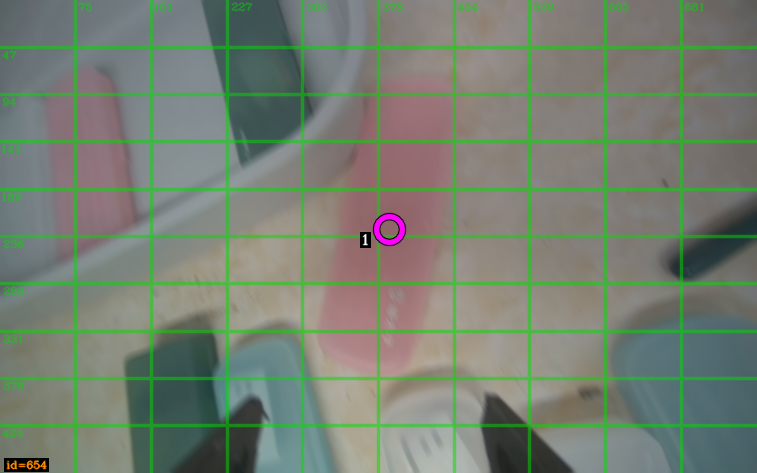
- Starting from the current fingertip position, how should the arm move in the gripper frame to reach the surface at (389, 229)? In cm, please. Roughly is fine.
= 1 right; 1 up; 13 forward
